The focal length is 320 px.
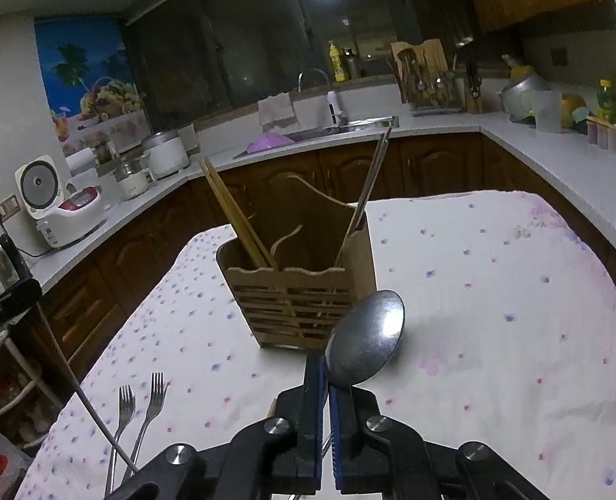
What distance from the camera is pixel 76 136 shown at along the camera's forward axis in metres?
1.488

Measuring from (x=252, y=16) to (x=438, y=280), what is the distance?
212.8 centimetres

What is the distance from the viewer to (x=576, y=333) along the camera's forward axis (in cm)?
24.5

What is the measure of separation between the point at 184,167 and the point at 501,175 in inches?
67.03

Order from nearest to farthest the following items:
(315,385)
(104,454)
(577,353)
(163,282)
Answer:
(315,385), (577,353), (104,454), (163,282)

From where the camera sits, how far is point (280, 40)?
171.6 cm

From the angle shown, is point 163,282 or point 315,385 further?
point 163,282

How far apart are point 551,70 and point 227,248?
1788 mm

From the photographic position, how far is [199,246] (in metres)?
0.711

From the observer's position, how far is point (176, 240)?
1.462 metres

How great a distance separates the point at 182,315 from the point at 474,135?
1233mm

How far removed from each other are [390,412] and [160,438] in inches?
9.83

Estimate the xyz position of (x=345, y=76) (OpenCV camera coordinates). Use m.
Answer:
(0.200, -1.000, 1.608)

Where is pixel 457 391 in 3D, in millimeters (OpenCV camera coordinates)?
(139, 130, 249)

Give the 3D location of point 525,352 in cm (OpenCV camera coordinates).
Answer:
(22.4, 10.1, 25.6)

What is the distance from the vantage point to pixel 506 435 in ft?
0.631

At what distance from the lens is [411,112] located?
1566mm

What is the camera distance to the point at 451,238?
1.573ft

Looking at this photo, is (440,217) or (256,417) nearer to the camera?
(256,417)

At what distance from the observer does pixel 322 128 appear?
1.707 meters

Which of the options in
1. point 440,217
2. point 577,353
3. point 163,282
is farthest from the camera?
point 163,282

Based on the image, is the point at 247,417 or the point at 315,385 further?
the point at 247,417

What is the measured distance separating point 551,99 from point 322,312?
1.163 m
